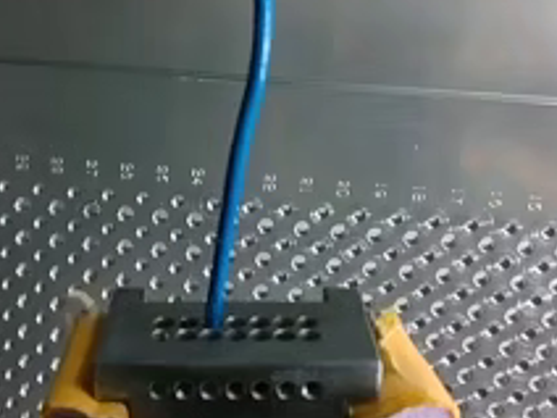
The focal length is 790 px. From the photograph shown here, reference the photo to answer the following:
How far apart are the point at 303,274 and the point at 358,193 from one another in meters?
0.056

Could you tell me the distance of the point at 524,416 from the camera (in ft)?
1.535

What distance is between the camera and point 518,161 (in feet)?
1.388

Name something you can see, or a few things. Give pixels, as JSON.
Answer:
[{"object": "cable", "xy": [248, 130]}]

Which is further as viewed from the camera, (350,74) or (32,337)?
(32,337)

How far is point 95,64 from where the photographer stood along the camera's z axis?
0.418 meters

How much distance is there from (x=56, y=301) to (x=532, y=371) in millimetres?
277

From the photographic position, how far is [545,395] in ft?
1.517

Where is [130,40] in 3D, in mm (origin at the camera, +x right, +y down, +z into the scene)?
(-78, -88, 414)

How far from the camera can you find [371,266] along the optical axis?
0.448m

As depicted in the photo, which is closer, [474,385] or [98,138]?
[98,138]

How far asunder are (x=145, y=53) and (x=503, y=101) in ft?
0.609

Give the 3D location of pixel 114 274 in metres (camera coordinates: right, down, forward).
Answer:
(-0.095, 0.038, 0.453)

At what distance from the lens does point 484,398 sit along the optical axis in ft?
1.527

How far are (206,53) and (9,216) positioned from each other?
14.8cm

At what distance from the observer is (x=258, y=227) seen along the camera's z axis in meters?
0.441

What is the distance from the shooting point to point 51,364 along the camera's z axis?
47.3 centimetres

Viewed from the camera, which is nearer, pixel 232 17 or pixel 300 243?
pixel 232 17
